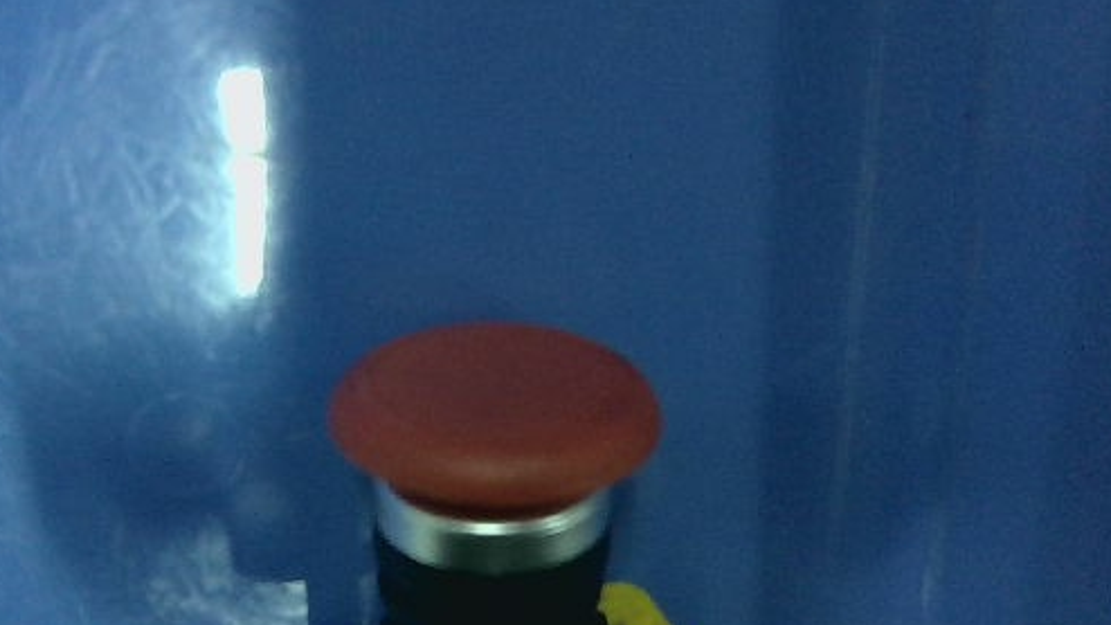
Would you mind estimating how wide the button near (495, 417) is? (Unit: mm) A rough figure will do. 43
From where this photo was taken, how far away is the button near (495, 417)? (Unit: mm) A rough figure will do. 133
